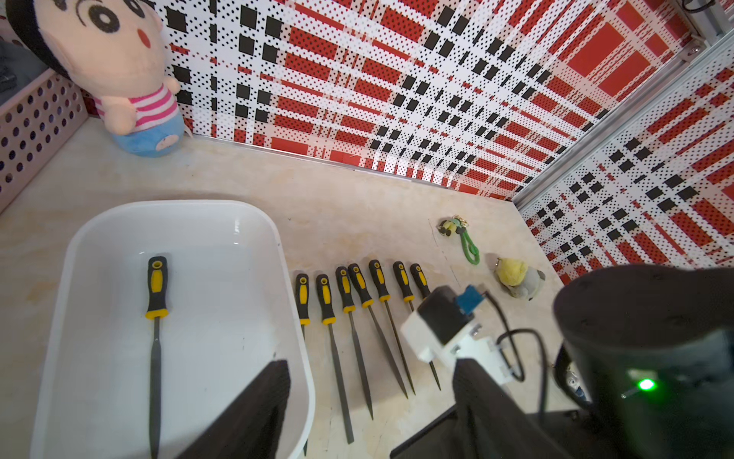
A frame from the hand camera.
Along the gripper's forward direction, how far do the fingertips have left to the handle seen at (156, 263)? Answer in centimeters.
16.5

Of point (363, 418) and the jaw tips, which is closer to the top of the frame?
the jaw tips

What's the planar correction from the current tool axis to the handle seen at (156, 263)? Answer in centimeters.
22.8 left / 6.8 down

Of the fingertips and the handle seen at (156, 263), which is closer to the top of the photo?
the handle seen at (156, 263)

